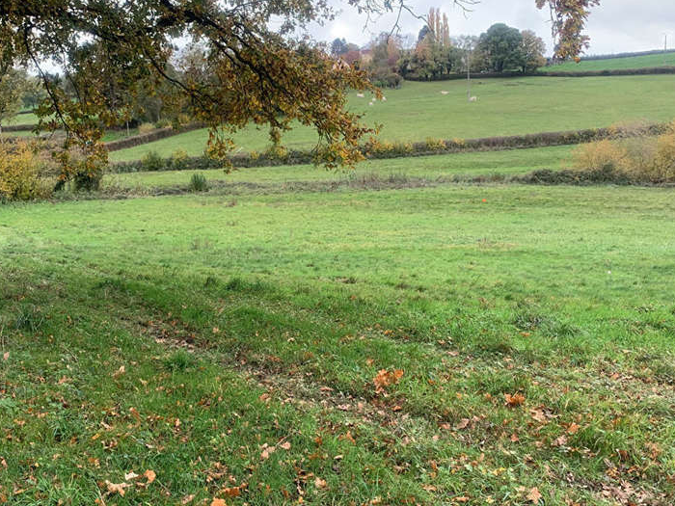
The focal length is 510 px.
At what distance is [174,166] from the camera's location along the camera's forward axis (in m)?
57.0

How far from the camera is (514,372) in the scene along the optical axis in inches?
289

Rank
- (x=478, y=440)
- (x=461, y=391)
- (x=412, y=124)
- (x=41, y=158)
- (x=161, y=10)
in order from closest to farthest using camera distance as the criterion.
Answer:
1. (x=478, y=440)
2. (x=461, y=391)
3. (x=161, y=10)
4. (x=41, y=158)
5. (x=412, y=124)

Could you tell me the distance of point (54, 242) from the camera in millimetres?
21054

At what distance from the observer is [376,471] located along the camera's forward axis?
4.83 m

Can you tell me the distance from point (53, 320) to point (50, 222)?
22210 mm

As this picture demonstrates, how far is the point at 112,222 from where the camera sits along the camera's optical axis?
2827 centimetres

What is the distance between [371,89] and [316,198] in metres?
26.2

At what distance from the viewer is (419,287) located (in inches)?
523

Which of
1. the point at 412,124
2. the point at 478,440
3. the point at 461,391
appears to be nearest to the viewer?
the point at 478,440

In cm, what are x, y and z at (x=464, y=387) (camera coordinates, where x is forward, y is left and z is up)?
(680, -169, -182)

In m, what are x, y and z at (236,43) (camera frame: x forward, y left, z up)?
(11.66, 2.22, 4.53)

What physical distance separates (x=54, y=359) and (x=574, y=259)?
15705mm

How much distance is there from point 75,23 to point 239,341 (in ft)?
21.9

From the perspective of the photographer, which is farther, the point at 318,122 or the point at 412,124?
the point at 412,124

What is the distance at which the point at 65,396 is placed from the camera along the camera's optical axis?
6.06 meters

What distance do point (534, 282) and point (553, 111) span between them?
65.7 m

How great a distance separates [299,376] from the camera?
7232mm

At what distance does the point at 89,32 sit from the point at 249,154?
154 ft

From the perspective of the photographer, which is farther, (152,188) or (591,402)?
(152,188)

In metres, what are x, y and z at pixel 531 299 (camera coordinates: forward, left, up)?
(11.79, -4.41, -1.09)

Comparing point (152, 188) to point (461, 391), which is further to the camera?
point (152, 188)

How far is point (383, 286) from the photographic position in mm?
13364
